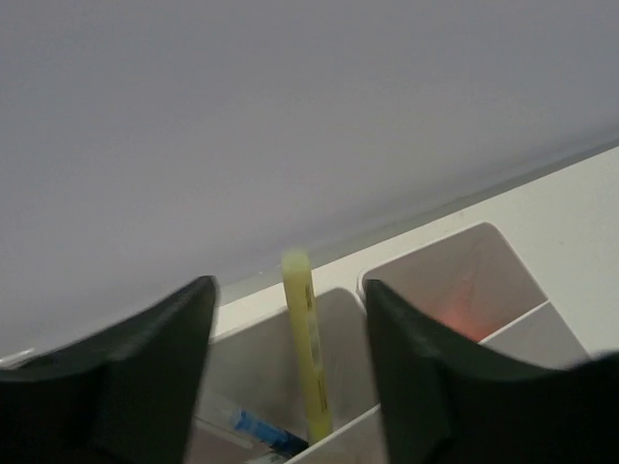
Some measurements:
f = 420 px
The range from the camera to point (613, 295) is 372 mm.
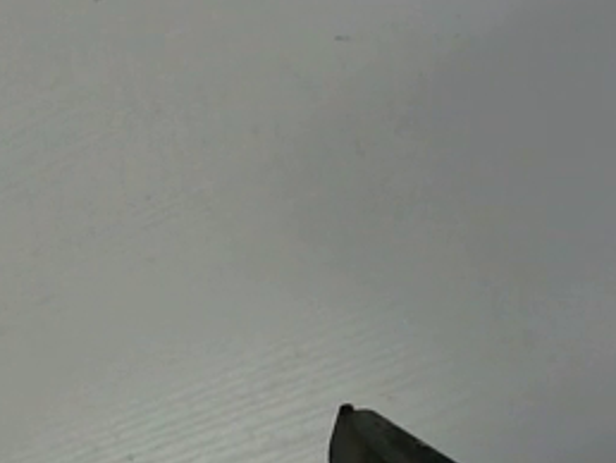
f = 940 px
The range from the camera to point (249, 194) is 415 mm.
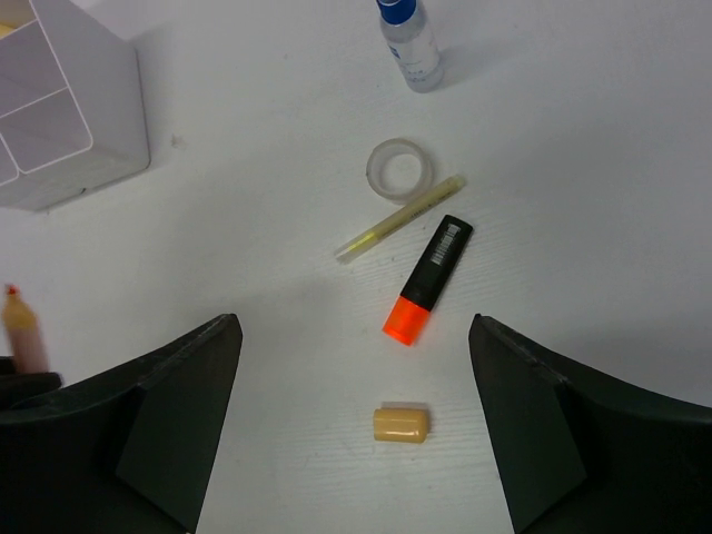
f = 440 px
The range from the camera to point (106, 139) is 400 mm.
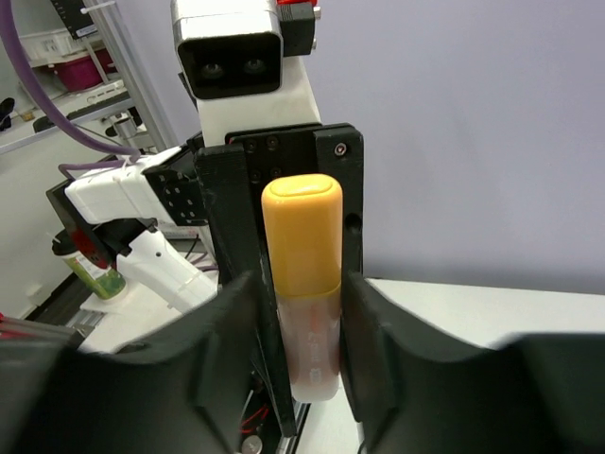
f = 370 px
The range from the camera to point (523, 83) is 458 mm.
